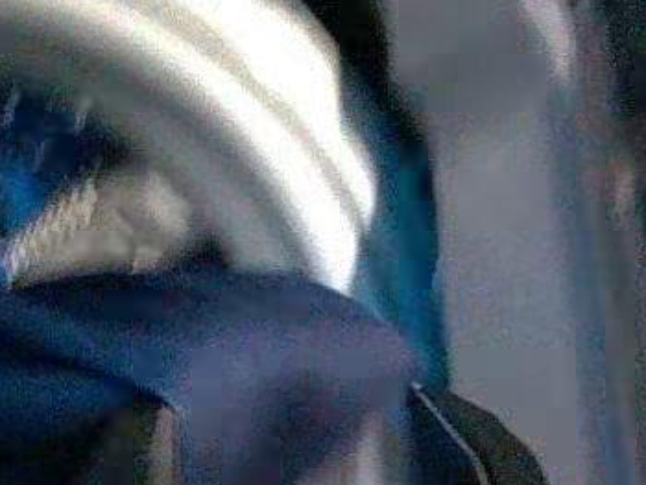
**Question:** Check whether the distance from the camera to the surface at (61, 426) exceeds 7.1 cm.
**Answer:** yes

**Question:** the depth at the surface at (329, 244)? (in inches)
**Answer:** 14.1 in

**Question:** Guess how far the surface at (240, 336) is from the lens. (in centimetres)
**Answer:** 11.9 cm

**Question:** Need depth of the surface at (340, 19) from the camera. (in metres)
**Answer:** 0.346 m

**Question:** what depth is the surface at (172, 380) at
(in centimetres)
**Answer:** 10.1 cm

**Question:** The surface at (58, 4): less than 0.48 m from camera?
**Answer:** yes

